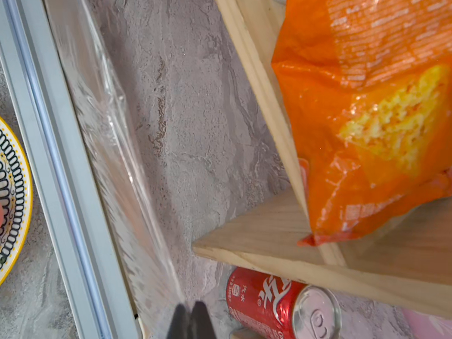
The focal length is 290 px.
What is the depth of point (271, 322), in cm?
25.9
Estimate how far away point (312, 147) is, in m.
0.13
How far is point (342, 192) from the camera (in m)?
0.12
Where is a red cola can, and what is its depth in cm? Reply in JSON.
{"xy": [291, 311], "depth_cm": 24.8}
